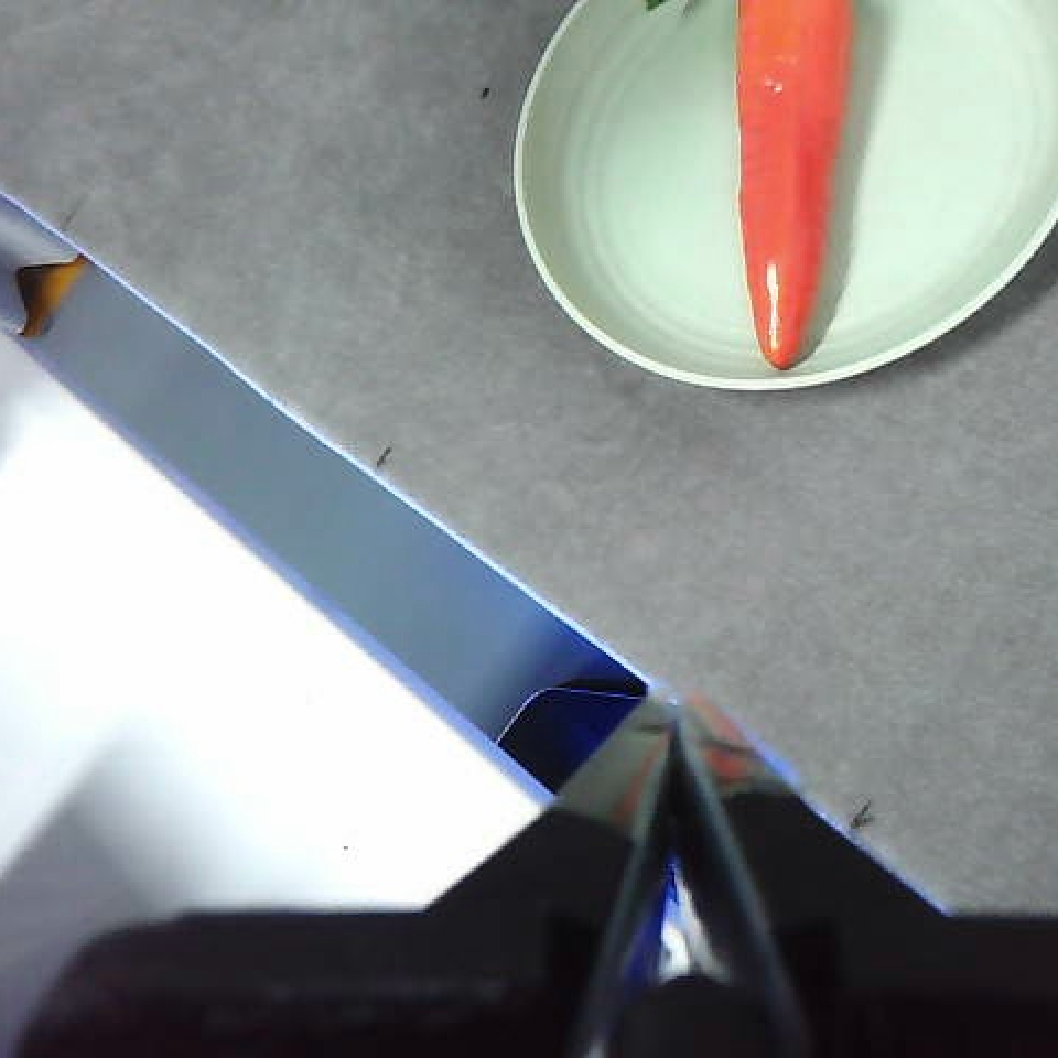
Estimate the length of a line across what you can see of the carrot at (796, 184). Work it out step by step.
Physical size ≈ 3.2 cm
Opposite edges: (739, 183), (834, 185)
Size in pixels = sqrt((834 - 739)^2 + (185 - 183)^2) = 95 px
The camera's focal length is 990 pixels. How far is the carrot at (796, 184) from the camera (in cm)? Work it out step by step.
Distance from the camera = focal length * physical size / size in pixels = 990 * 3.2 / 95 = 33.3 cm
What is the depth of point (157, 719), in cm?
38.3
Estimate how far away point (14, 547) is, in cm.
42.7
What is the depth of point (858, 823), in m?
0.30
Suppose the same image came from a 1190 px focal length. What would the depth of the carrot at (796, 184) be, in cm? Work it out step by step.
Distance from the camera = focal length * physical size / size in pixels = 1190 * 3.2 / 95 = 40.1 cm
